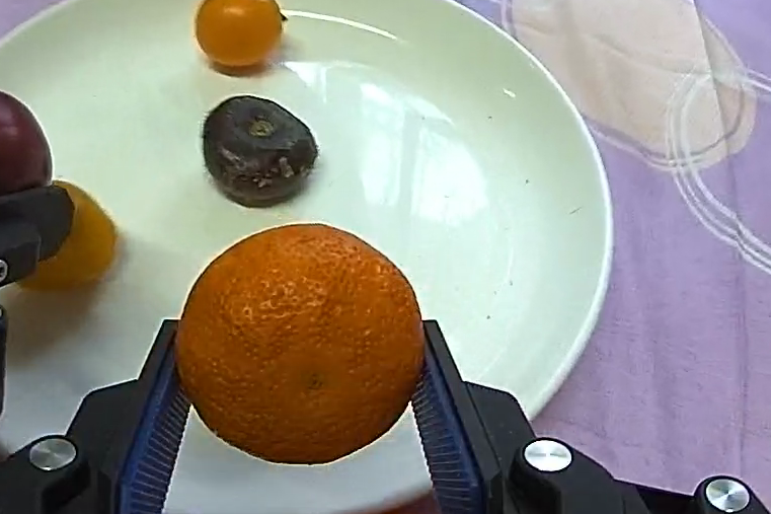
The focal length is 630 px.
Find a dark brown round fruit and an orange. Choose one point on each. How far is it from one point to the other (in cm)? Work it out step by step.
Dark brown round fruit: pixel (256, 144), depth ≈ 22.0 cm
Orange: pixel (301, 327), depth ≈ 9.5 cm
Offset across the image ≈ 3.8 cm
Depth offset = 22.0 − 9.5 = 12.5 cm
Distance = √(offset across the image² + depth offset²) = √(3.8² + 12.5²) = 13.1 cm
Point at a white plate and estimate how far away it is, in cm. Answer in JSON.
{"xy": [459, 158], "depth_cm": 24.5}
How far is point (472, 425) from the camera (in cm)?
8.1
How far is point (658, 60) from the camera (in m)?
0.297
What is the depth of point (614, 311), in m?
0.207
